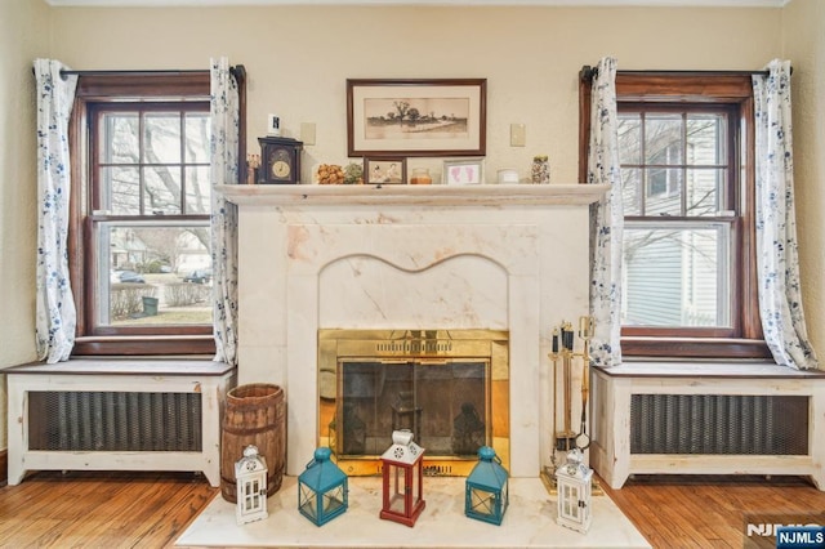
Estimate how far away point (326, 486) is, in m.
1.644
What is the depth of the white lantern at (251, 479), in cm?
162.7
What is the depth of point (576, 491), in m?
1.594
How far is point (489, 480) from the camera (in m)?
1.632
